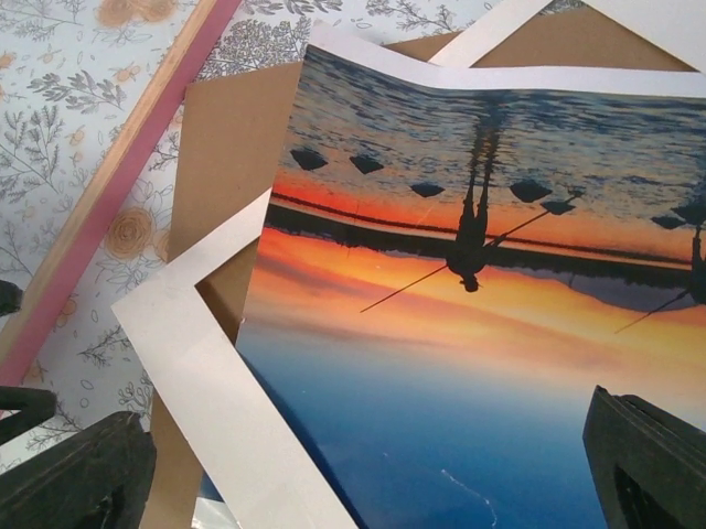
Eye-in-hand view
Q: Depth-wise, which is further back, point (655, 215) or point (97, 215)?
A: Of the two, point (655, 215) and point (97, 215), the farther is point (97, 215).
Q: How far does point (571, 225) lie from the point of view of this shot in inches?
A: The distance from the camera to point (571, 225) is 10.3 inches.
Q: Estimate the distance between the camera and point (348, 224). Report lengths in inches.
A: Relative to the camera, point (348, 224) sits at a depth of 11.5 inches.
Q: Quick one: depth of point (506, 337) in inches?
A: Judging by eye, point (506, 337) is 10.0 inches from the camera.
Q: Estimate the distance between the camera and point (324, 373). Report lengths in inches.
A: Point (324, 373) appears at a camera distance of 10.6 inches.
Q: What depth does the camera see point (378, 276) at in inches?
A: From where the picture was taken, point (378, 276) is about 11.0 inches away.
